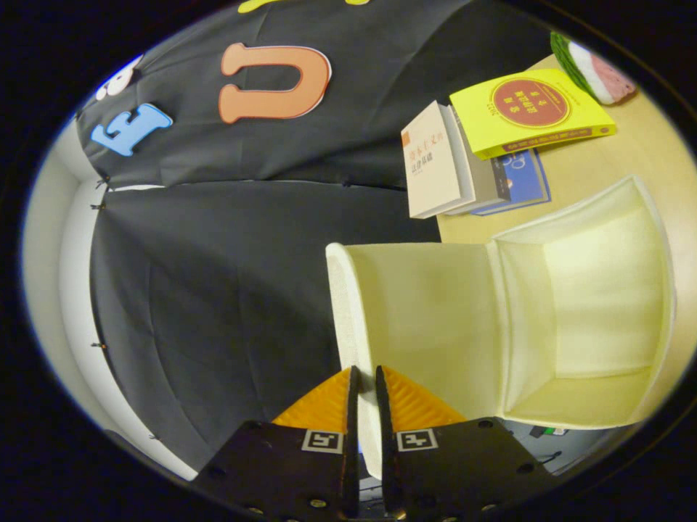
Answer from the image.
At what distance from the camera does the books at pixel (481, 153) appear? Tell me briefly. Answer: Measured from the camera, the books at pixel (481, 153) is 30.0 centimetres away.
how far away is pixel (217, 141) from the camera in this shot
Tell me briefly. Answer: Pixel (217, 141) is at a depth of 60.7 centimetres.
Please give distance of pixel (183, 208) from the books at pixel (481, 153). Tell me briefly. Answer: The distance from pixel (183, 208) to the books at pixel (481, 153) is 105.4 centimetres.
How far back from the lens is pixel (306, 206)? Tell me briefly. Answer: The camera sees pixel (306, 206) at a depth of 88.6 centimetres.
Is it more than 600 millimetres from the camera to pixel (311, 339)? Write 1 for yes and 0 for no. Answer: 1
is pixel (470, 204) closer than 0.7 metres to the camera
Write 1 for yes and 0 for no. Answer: 1
